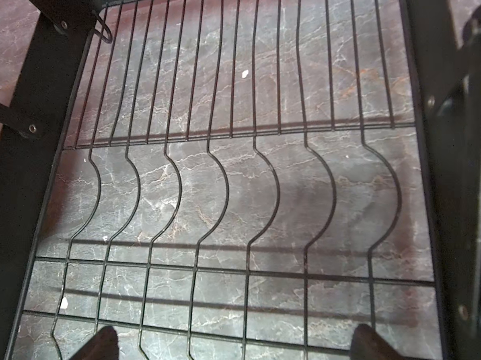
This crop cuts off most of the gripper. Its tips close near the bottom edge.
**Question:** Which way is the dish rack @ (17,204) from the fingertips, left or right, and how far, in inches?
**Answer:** 6.2 left

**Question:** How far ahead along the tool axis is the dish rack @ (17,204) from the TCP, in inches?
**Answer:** 4.5

